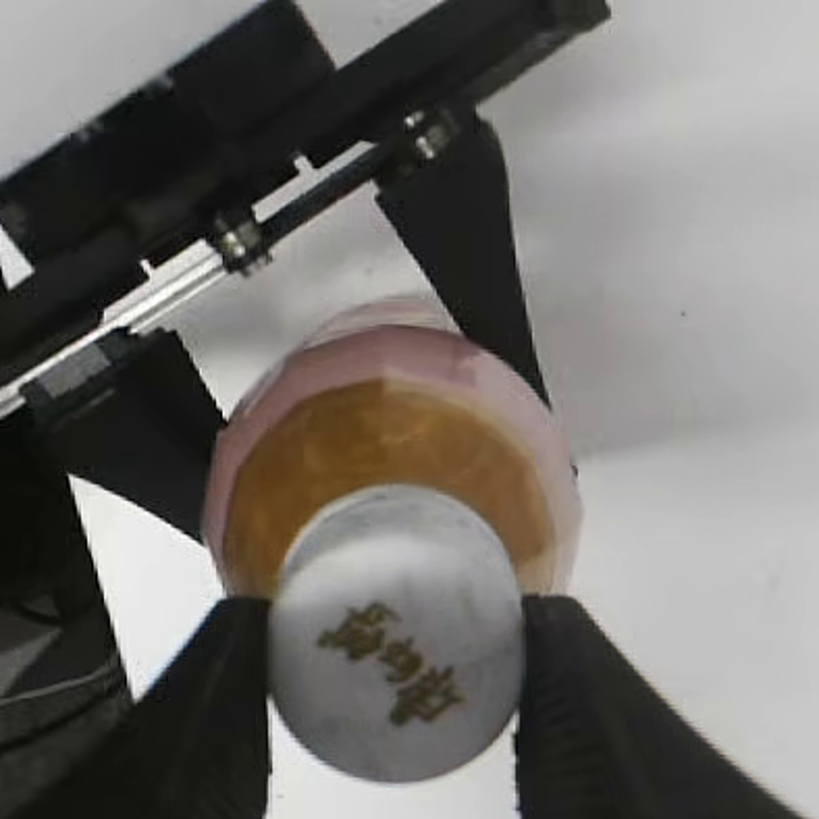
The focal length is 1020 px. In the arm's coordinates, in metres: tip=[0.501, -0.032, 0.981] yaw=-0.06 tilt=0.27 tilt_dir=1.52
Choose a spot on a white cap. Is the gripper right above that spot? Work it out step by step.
White cap: pixel (398, 657)
Where the gripper would land: (398, 674)
Gap right in the picture ≈ -0.001 m
Gap up in the picture ≈ 0.009 m
Picture right, in the arm's axes = (cos(yaw), sin(yaw)) = (cos(-0.06), sin(-0.06)) = (0.998, -0.060)
Picture up, in the arm's axes = (-sin(yaw), cos(yaw)) = (0.060, 0.998)
Move = gap right * picture right + gap up * picture up = -0.001 * (0.998, -0.060) + 0.009 * (0.060, 0.998) = (0.000, 0.009) m
New position = tip + move = (0.501, -0.032) + (0.000, 0.009) = (0.501, -0.023) m
Length of the move = sqrt(0.000^2 + 0.009^2) = 0.009 m
Lined up (within 0.02 m)? 0.009 < 0.02, so yes
